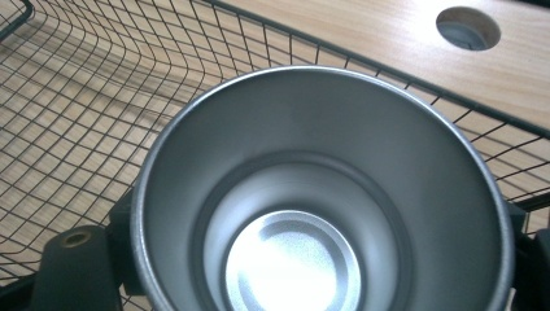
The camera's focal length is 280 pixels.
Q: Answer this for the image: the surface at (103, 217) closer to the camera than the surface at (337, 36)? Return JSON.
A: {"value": true}
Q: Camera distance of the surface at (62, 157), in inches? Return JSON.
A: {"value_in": 7.1}
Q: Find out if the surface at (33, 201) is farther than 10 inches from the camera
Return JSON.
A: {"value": false}
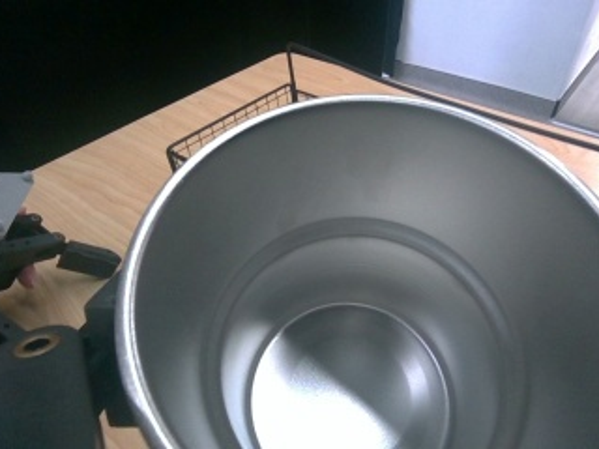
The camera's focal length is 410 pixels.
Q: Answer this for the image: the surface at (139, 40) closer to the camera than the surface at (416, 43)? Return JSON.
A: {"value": true}
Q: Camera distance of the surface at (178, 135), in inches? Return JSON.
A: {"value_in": 19.9}
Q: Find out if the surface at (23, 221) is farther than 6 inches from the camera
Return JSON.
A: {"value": true}
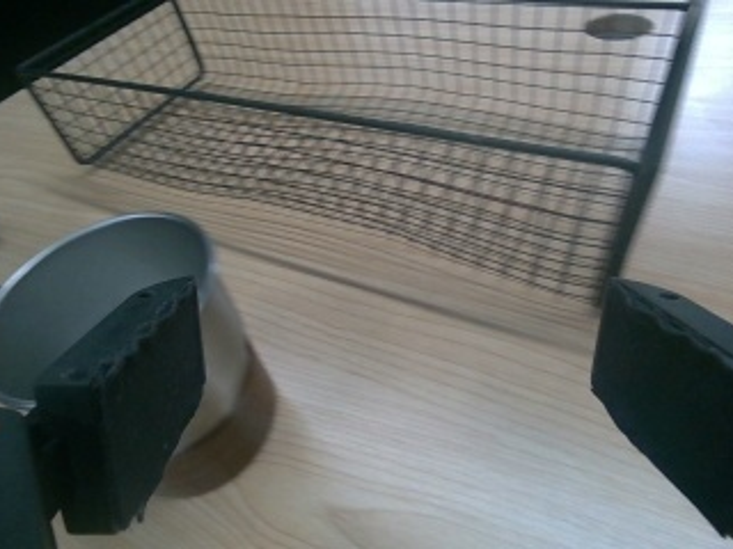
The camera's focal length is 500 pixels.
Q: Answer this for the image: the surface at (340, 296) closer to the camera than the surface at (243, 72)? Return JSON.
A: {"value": true}
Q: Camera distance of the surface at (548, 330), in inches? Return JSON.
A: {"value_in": 8.5}
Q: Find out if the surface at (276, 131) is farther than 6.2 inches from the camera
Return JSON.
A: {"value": true}
